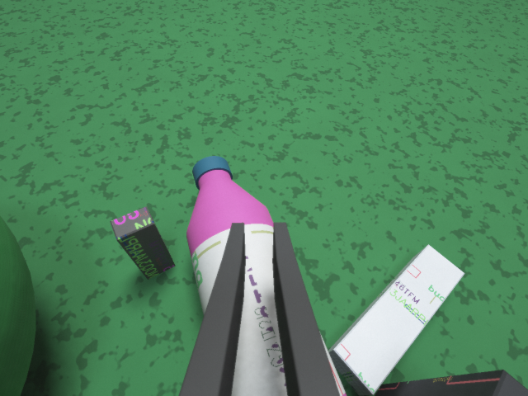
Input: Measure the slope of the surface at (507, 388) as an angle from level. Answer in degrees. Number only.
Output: 0
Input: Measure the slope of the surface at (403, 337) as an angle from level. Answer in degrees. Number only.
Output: 0
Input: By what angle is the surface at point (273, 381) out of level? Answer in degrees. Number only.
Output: 12
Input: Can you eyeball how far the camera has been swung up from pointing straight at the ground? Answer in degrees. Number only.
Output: 36
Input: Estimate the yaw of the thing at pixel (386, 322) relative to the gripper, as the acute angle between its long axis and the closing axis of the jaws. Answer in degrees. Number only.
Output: 40
